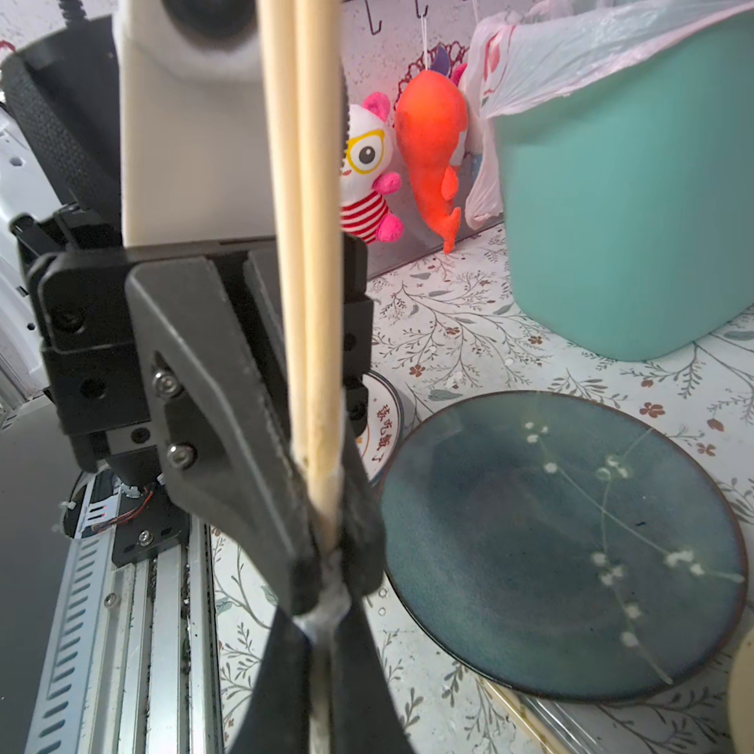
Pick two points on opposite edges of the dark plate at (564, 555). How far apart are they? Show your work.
True span ≈ 20.8 cm
Edges: (564, 394), (564, 700)
Apparent span = 700 − 394 = 306 px
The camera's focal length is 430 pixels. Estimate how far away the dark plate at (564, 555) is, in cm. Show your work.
Distance = focal length × true span / apparent span = 430 × 20.8 / 306 = 29.2 cm
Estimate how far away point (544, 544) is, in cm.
29.1
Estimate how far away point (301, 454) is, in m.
0.08
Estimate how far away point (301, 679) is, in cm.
6.8
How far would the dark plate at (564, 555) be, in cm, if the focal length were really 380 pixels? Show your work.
Distance = focal length × true span / apparent span = 380 × 20.8 / 306 = 25.8 cm
